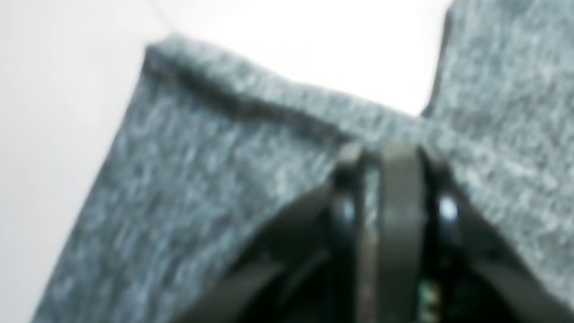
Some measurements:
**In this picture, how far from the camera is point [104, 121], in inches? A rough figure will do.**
6

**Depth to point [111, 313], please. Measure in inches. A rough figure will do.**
6

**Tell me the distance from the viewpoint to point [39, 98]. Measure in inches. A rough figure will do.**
7

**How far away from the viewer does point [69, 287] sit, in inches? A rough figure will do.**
6

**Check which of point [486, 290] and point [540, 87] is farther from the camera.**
point [540, 87]

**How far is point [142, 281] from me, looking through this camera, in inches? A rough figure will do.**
6

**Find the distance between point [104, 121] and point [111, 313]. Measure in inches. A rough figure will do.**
2

